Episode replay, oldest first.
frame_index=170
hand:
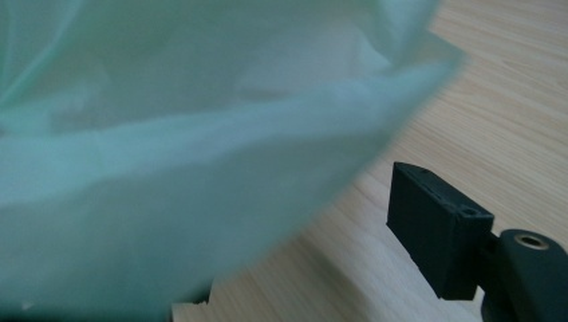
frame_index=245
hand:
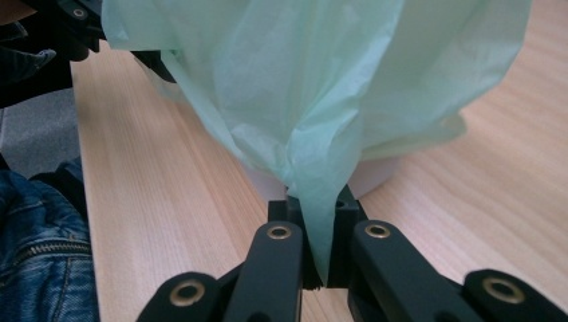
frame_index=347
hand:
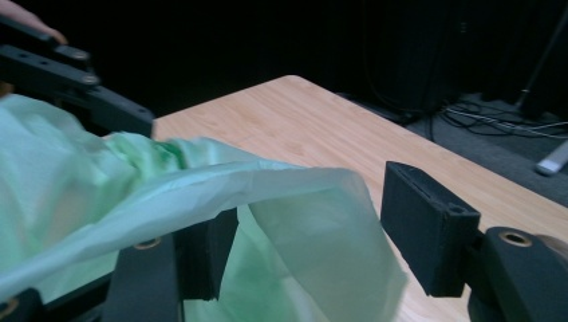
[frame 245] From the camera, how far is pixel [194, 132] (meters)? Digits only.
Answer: 0.259
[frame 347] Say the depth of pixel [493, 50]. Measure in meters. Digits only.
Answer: 1.720
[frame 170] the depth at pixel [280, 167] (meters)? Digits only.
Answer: 0.168
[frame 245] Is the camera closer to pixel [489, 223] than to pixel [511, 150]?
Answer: yes
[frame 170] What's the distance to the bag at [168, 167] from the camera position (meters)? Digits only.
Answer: 0.165
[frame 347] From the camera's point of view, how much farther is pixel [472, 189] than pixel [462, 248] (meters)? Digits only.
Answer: 0.312
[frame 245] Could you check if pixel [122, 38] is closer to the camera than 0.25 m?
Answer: yes
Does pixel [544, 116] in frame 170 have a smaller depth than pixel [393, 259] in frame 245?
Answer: no
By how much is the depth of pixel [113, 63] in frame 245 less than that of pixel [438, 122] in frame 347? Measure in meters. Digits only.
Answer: 1.350
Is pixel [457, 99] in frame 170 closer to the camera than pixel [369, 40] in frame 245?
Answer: no
